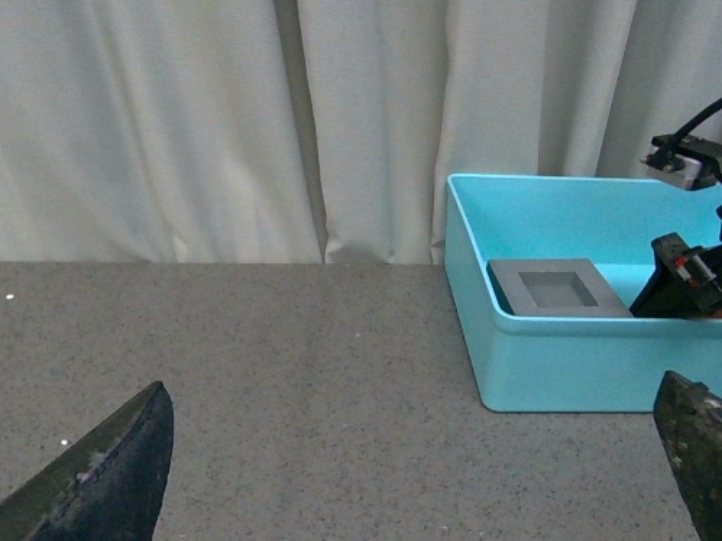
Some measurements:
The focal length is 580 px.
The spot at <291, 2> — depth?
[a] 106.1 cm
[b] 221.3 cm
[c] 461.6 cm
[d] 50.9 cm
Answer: d
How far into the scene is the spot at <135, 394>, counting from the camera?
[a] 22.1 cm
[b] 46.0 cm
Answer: b
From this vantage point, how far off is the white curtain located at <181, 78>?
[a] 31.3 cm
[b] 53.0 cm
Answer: b
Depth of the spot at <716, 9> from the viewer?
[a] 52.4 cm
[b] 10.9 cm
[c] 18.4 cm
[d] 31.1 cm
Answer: a
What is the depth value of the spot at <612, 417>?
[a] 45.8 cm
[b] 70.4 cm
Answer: a
